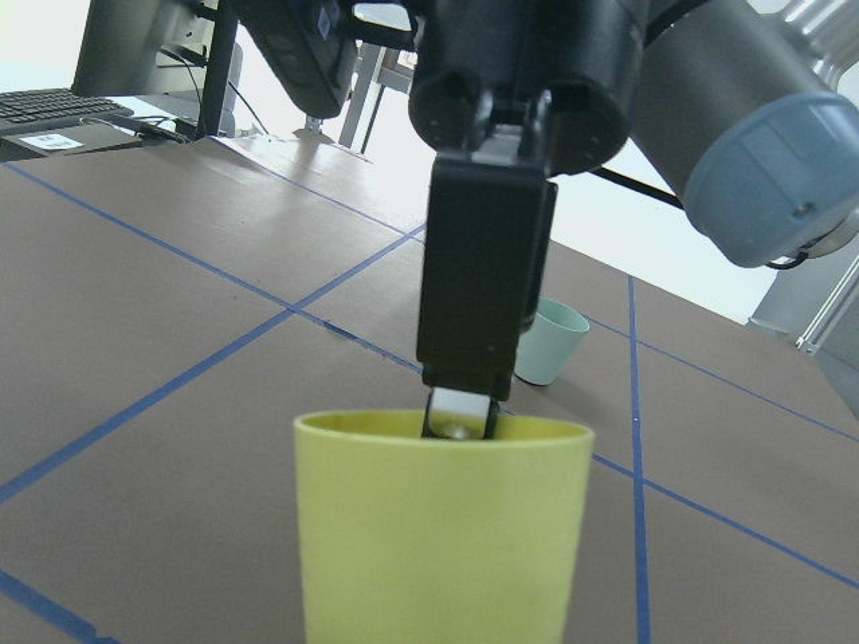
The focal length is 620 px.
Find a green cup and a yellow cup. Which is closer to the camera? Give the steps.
Green cup: pixel (559, 329), depth ≈ 69.8 cm
Yellow cup: pixel (439, 542), depth ≈ 14.6 cm
Depths: 14.6 < 69.8
Answer: yellow cup
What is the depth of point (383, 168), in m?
1.375
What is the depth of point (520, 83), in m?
0.168
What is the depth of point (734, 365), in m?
1.079
